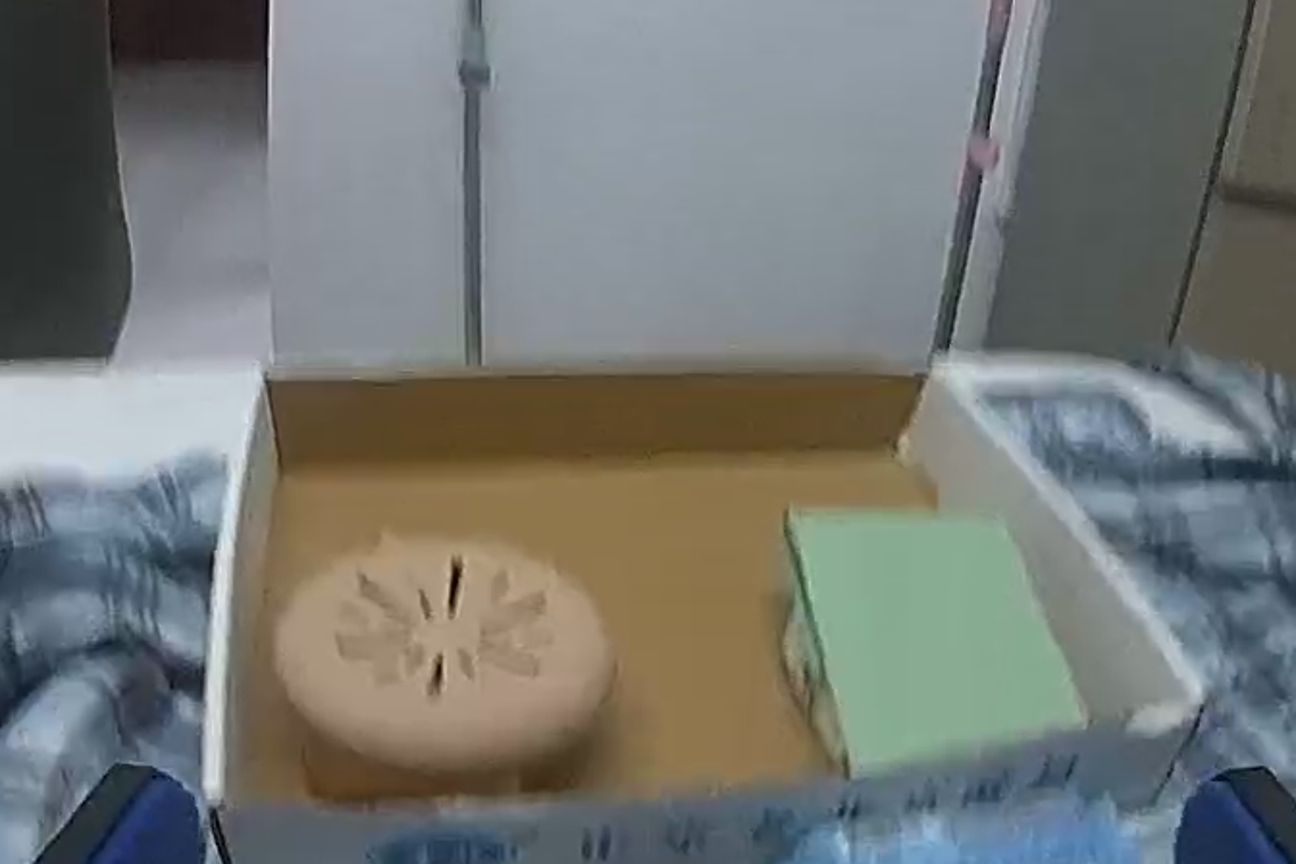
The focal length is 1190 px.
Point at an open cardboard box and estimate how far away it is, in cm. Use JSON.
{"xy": [674, 839], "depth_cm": 25.2}
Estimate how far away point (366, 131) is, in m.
1.381
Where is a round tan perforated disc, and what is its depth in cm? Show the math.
Location: (447, 647)
Edge pixels: (272, 657), (613, 657)
Span in the image = 613 − 272 = 341 px
Actual span ≈ 8.1 cm
Distance = focal length × actual span ÷ span in the image = 1190 × 8.1 ÷ 341 = 28.3 cm
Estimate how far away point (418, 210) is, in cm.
144.0
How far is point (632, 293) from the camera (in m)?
1.536
